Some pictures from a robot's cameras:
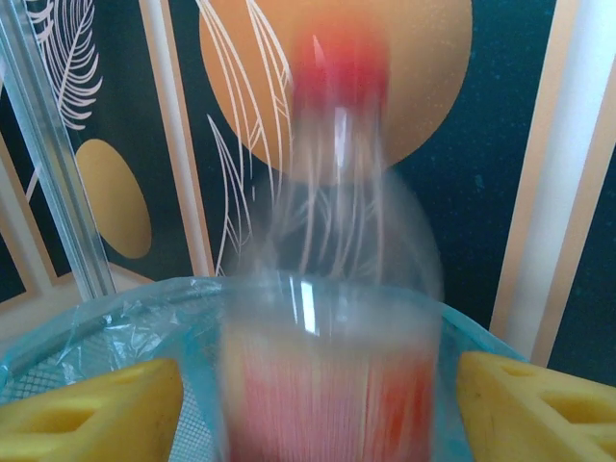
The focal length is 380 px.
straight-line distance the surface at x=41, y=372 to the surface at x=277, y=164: 23.3 cm
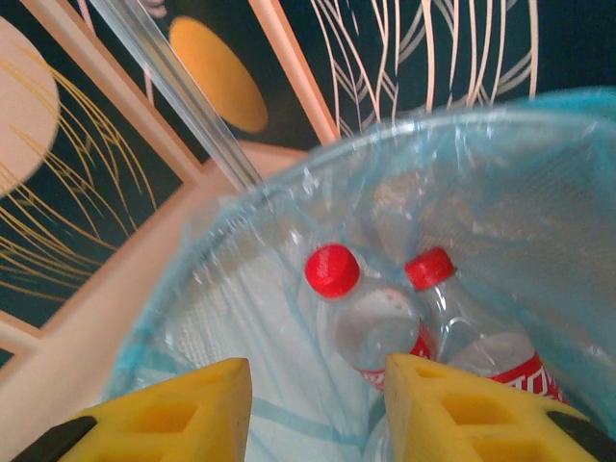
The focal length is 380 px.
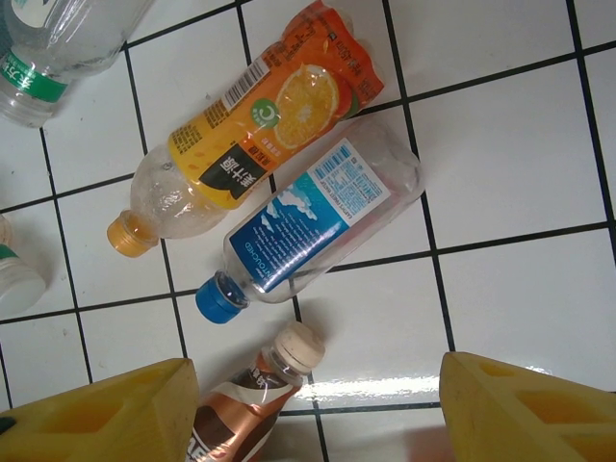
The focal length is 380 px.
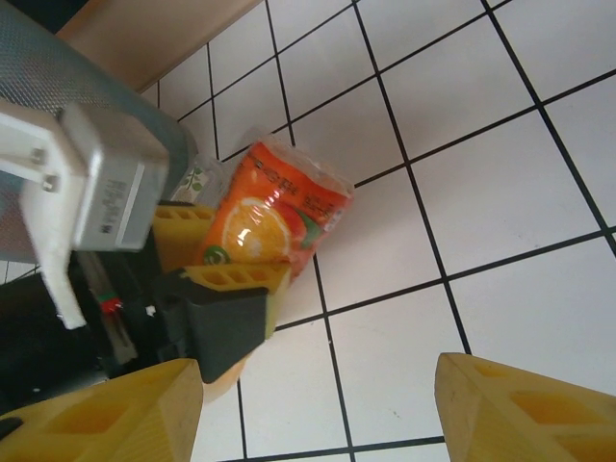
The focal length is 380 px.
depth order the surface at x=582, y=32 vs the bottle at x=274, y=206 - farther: the surface at x=582, y=32
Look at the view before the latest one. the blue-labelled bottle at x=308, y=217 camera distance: 20.7 cm
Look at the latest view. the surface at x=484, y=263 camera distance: 26.1 cm
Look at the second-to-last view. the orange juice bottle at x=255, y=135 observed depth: 21.6 cm
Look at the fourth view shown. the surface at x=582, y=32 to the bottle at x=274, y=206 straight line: 26.1 cm
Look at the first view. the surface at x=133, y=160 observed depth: 46.9 cm
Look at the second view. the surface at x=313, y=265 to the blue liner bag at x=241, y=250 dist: 4.3 cm
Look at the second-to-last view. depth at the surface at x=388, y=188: 19.7 cm
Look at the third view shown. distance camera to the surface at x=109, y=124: 30.7 cm
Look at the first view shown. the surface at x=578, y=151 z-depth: 22.0 cm
